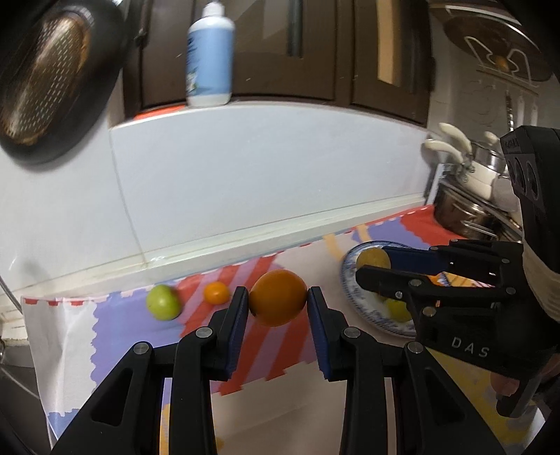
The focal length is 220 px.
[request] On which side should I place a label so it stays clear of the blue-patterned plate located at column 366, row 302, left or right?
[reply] Left
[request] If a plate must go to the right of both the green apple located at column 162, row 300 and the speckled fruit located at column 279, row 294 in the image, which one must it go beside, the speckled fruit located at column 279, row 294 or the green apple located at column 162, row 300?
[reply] The speckled fruit
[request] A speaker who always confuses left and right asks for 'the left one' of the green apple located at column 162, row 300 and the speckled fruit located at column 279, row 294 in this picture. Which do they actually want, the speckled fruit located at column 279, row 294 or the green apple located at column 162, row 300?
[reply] The speckled fruit
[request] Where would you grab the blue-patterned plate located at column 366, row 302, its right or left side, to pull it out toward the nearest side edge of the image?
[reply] Right
